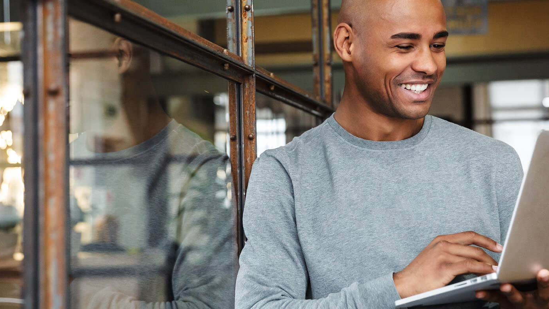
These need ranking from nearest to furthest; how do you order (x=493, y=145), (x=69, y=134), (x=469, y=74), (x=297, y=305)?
(x=69, y=134) → (x=297, y=305) → (x=493, y=145) → (x=469, y=74)

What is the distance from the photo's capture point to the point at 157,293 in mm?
888

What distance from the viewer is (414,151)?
1.08 metres

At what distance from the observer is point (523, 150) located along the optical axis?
23.9 ft

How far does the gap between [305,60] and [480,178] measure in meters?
1.24

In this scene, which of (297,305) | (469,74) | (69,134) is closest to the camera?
(69,134)

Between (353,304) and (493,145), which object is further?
(493,145)

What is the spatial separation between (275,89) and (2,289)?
0.66 metres

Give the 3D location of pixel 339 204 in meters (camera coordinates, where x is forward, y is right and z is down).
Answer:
(1.02, 0.11, 0.08)

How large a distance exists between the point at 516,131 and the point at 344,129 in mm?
6751

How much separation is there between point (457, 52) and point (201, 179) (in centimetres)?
503

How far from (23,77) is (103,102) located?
16 centimetres

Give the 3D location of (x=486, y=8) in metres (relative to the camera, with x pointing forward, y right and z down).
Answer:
(2.93, 1.01, -0.70)

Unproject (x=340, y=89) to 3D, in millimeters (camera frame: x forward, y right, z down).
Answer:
(4155, 444, -436)

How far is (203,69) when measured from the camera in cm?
100

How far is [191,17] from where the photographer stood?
1.09m

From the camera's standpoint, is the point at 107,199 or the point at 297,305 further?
the point at 297,305

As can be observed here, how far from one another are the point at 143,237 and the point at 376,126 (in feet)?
1.58

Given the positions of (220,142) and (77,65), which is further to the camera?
(220,142)

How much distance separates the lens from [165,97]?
0.95 meters

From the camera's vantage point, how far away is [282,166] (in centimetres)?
105

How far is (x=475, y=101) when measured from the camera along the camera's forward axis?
7394 millimetres

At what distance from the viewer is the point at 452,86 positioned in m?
5.38
